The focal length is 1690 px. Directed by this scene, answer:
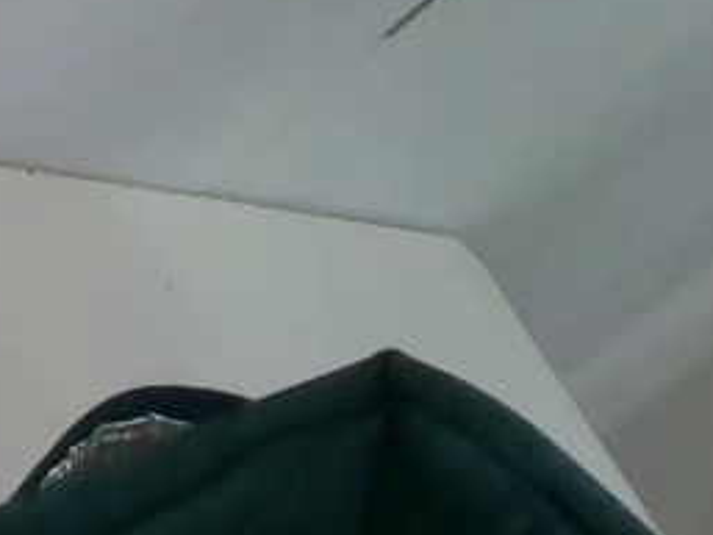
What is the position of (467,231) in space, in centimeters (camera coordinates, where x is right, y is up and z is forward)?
(6.0, 2.0, 91.2)

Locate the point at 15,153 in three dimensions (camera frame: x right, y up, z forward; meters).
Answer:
(-0.115, 0.039, 0.582)

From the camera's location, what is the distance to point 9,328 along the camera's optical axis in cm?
53.4

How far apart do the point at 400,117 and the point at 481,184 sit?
0.14 meters

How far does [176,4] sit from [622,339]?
34.08 inches

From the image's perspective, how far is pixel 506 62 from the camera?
736 mm

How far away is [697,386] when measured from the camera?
1.62 metres

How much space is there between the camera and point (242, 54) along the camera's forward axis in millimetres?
604

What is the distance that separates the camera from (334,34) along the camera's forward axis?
0.63 meters

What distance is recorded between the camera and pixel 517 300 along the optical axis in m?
1.09

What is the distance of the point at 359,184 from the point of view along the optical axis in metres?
0.77

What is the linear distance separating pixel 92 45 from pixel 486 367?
34.0 cm

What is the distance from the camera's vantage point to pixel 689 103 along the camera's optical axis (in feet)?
3.04

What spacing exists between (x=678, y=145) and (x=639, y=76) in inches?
5.73

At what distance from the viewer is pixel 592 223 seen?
3.382 ft

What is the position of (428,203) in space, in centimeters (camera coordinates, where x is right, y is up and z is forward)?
(3.6, 3.2, 84.5)
